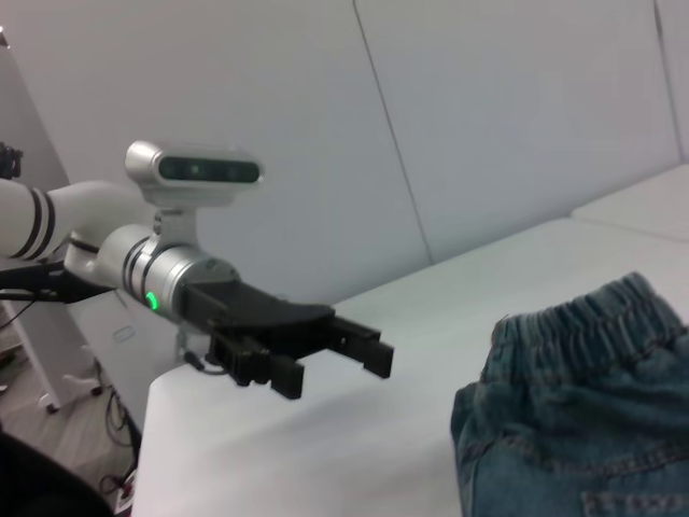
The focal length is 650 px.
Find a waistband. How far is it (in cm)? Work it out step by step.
Pixel: (571, 341)
Edge pixels: (484, 371), (667, 305)
Span in pixels = √((667 − 484)² + (371 − 305)²) = 195 px
Actual span ≈ 11.6 cm
Depth = focal length × actual span ÷ span in pixels = 650 × 11.6 ÷ 195 = 38.7 cm
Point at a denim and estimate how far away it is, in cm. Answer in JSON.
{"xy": [571, 425], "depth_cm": 37.0}
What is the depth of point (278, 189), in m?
0.829
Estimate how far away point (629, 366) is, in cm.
34.3
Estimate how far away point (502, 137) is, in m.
0.879
